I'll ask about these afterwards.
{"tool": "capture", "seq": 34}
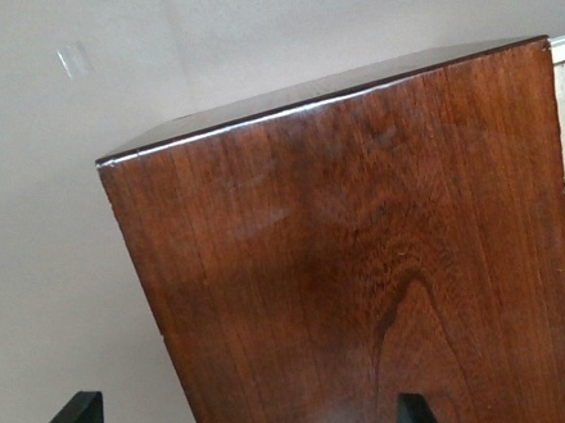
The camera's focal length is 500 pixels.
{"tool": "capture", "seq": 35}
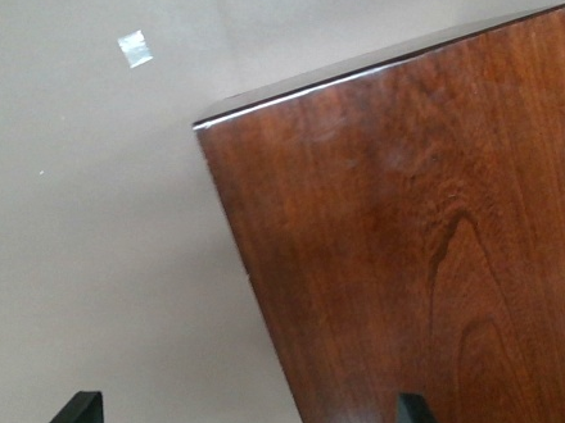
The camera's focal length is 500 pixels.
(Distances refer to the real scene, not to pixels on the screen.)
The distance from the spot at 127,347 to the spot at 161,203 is 18.3 centimetres.
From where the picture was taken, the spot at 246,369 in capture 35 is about 60.2 centimetres away.
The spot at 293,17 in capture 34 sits 44.5 centimetres from the camera.
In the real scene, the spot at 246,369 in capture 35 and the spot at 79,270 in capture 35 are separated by 22.8 centimetres, point to point.
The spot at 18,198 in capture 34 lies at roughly 47.7 centimetres from the camera.
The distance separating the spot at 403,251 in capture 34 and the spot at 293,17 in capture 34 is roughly 25.6 centimetres.
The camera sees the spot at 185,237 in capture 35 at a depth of 55.2 centimetres.
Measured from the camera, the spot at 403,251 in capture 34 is 29.4 centimetres away.
